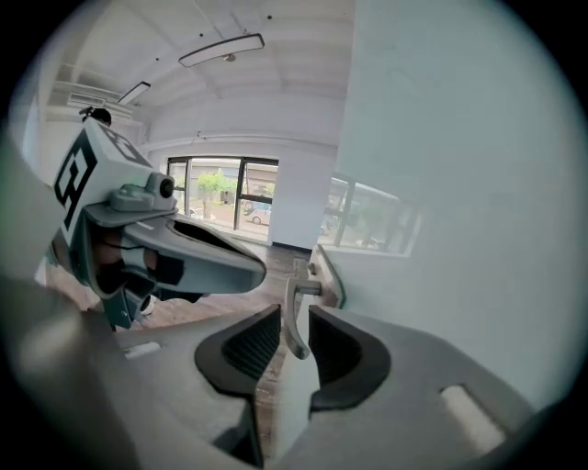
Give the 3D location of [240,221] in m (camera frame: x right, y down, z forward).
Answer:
(-1.265, -0.312, 3.027)

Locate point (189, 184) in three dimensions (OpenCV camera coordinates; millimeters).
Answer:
(-2662, -1268, 2877)

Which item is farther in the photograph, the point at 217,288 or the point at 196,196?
the point at 196,196

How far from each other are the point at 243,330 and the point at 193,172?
157.73 inches

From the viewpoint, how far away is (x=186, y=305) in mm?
1234

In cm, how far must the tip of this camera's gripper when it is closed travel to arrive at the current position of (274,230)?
262.5

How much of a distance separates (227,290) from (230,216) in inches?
129.95

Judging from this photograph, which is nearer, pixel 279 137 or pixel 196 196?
pixel 279 137

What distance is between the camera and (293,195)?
2456mm

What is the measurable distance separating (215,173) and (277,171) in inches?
57.72

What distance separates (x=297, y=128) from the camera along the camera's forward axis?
2052 millimetres

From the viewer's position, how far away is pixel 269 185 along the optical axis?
8.925ft

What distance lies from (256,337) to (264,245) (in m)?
2.745

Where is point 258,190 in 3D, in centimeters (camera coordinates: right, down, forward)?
(-77.8, -94.2, 277.8)

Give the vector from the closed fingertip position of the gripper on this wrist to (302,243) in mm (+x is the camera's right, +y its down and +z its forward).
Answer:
(142, 111, 2591)

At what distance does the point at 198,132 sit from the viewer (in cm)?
216.6

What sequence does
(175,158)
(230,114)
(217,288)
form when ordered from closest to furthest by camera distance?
(217,288), (230,114), (175,158)

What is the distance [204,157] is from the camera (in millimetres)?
2612

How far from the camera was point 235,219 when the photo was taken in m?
2.975

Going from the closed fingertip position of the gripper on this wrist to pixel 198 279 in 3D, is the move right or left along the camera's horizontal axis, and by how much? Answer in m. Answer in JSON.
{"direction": "left", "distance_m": 0.062}

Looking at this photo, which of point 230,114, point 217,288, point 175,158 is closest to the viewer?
point 217,288

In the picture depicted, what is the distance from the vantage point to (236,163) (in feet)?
8.666

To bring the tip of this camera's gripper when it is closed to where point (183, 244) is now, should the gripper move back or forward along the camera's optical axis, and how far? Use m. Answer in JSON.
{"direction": "back", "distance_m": 0.026}

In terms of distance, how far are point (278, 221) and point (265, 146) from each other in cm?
144.5

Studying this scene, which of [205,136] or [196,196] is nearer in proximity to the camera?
[205,136]

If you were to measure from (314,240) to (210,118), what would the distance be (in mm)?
3304

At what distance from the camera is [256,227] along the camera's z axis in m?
3.004
